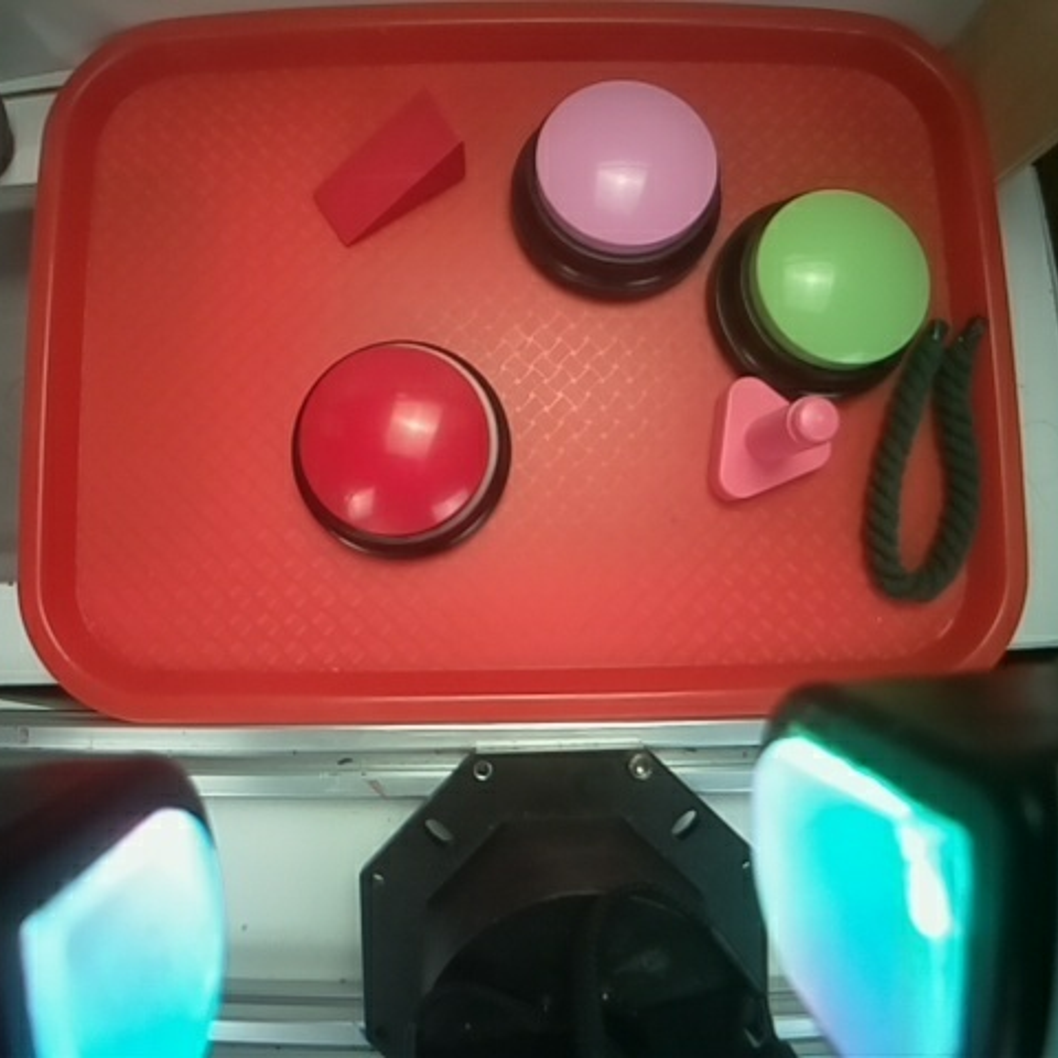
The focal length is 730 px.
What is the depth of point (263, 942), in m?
0.284
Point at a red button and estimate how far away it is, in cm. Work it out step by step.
Location: (400, 441)
Edge pixels: (395, 342), (395, 549)
Span in the image = 549 − 342 = 207 px
Physical span ≈ 7.7 cm
Depth = focal length × physical span ÷ span in the image = 730 × 7.7 ÷ 207 = 27.2 cm
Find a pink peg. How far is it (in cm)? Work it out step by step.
Location: (781, 437)
Edge pixels: (719, 433), (823, 462)
Span in the image = √((823 − 719)² + (462 − 433)²) = 108 px
Physical span ≈ 4.4 cm
Depth = focal length × physical span ÷ span in the image = 730 × 4.4 ÷ 108 = 29.7 cm
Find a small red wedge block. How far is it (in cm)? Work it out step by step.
Location: (389, 168)
Edge pixels: (322, 214), (452, 128)
Span in the image = √((452 − 322)² + (214 − 128)²) = 156 px
Physical span ≈ 6.4 cm
Depth = focal length × physical span ÷ span in the image = 730 × 6.4 ÷ 156 = 29.9 cm
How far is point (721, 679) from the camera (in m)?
0.290
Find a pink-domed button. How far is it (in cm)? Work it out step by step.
Location: (624, 173)
Edge pixels: (534, 168), (717, 168)
Span in the image = 717 − 534 = 183 px
Physical span ≈ 7.0 cm
Depth = focal length × physical span ÷ span in the image = 730 × 7.0 ÷ 183 = 27.9 cm
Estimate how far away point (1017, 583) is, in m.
0.283
